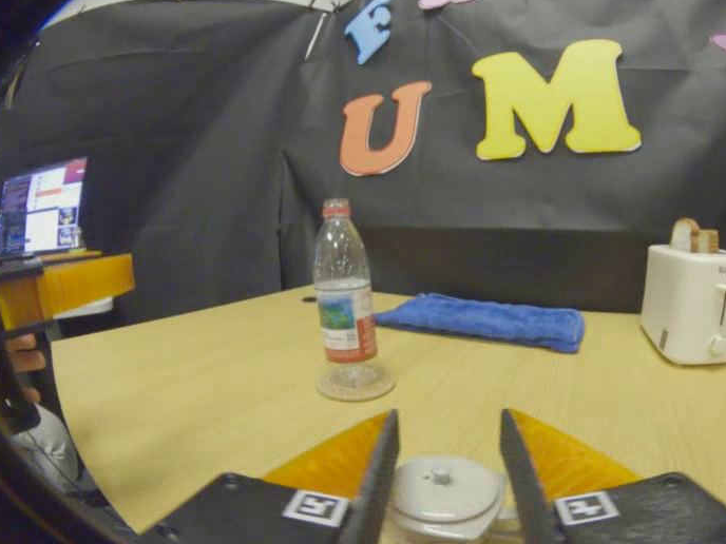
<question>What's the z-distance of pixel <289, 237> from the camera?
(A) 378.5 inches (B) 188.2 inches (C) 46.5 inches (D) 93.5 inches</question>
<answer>C</answer>
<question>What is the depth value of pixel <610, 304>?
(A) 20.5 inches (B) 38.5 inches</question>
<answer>A</answer>
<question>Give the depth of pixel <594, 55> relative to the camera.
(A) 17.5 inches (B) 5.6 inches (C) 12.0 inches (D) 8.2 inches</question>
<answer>A</answer>
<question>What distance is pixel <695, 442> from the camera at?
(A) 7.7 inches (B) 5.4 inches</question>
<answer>B</answer>
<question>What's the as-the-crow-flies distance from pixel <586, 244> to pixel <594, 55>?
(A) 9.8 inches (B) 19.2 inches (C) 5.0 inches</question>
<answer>B</answer>
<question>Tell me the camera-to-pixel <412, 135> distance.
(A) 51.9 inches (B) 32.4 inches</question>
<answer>B</answer>
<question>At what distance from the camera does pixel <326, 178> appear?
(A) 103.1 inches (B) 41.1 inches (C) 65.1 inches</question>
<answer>B</answer>
